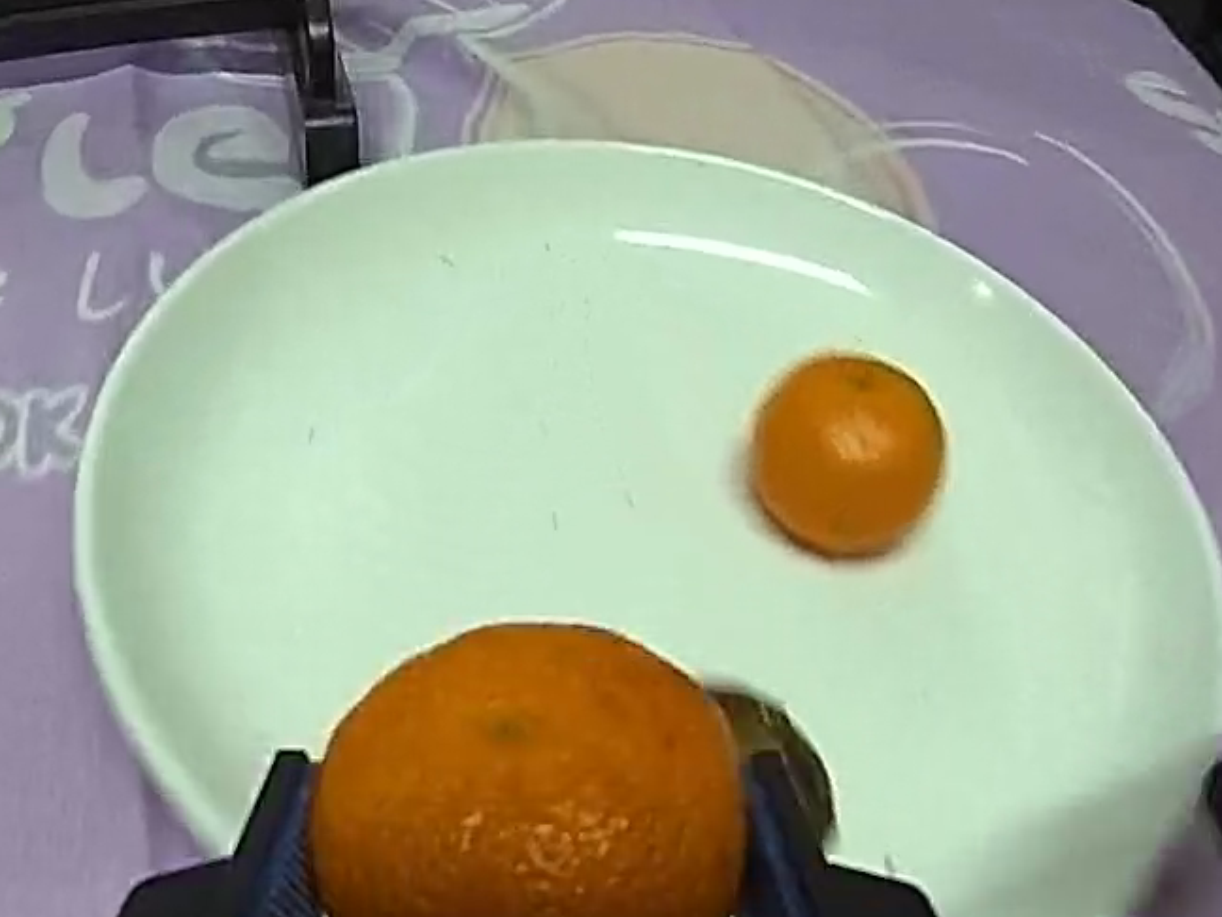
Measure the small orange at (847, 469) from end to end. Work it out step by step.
Physical size ≈ 4.5 cm
Edge pixels: (847, 355), (847, 557)
Size in the image = 557 - 355 = 202 px
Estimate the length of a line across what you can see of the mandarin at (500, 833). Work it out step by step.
Physical size ≈ 3.9 cm
Edge pixels: (310, 833), (743, 833)
Size in the image = 743 - 310 = 433 px
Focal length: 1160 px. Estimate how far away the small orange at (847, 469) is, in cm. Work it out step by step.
Distance = focal length × physical size / size in the image = 1160 × 4.5 / 202 = 25.8 cm
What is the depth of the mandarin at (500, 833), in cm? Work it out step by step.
Distance = focal length × physical size / size in the image = 1160 × 3.9 / 433 = 10.4 cm
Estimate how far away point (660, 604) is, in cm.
25.0
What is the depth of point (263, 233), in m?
0.278
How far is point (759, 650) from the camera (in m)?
0.244
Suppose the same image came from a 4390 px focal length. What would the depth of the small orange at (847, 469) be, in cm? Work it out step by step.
Distance = focal length × physical size / size in the image = 4390 × 4.5 / 202 = 97.8 cm
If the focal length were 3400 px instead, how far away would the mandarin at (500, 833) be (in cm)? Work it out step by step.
Distance = focal length × physical size / size in the image = 3400 × 3.9 / 433 = 30.6 cm
